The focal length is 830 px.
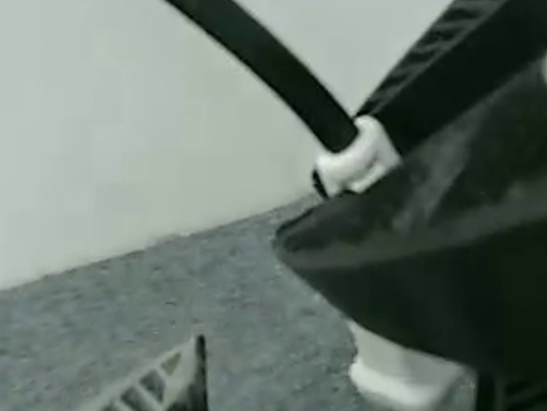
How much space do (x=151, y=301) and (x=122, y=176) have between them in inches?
2.87

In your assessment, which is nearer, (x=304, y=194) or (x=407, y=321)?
(x=407, y=321)

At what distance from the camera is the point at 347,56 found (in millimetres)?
504

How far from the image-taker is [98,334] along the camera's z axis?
431 mm

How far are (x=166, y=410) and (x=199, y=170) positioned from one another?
391 millimetres

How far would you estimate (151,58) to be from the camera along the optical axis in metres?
0.443

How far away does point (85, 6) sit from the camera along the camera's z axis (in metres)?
0.412

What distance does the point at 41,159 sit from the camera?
440mm

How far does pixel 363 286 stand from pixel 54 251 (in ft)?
1.354

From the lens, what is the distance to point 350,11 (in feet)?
1.609

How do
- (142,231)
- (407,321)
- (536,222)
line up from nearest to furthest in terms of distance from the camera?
(536,222)
(407,321)
(142,231)

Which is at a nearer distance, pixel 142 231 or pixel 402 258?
pixel 402 258

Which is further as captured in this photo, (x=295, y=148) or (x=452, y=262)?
(x=295, y=148)

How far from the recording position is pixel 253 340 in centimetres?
42.6

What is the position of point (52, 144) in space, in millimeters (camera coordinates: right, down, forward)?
(-116, -32, 439)

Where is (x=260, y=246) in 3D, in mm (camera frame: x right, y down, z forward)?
(-8, 24, 493)

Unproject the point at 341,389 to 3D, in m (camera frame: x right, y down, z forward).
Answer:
(0.033, 0.088, 0.396)

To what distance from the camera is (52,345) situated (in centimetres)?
42.4

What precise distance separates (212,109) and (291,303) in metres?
0.120

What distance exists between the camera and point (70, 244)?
1.546 ft

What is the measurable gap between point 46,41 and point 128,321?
148mm

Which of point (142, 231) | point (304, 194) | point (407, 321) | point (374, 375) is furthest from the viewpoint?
point (304, 194)

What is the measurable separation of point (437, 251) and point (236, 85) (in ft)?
1.387
